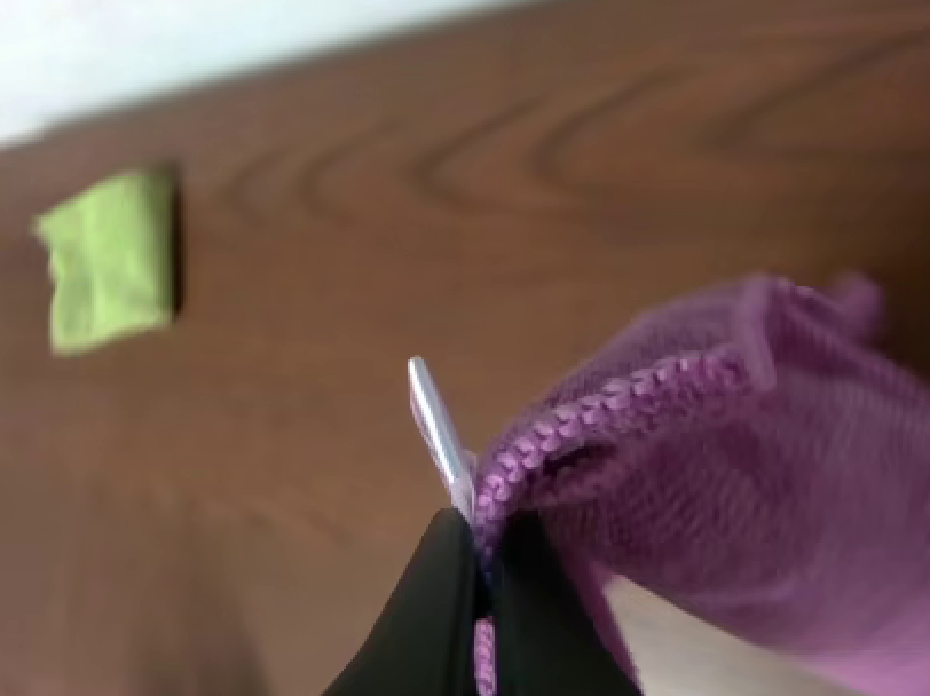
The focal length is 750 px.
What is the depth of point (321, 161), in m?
0.552
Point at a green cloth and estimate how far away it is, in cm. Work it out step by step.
Pixel: (104, 234)
Endpoints: (102, 182), (121, 334)
Span in the image = sqrt((121 - 102)^2 + (334 - 182)^2) = 153 px
Physical span ≈ 13.1 cm
Depth = focal length * physical span / span in the image = 750 * 13.1 / 153 = 64.2 cm
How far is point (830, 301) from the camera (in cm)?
34.1
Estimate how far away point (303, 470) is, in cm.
50.9
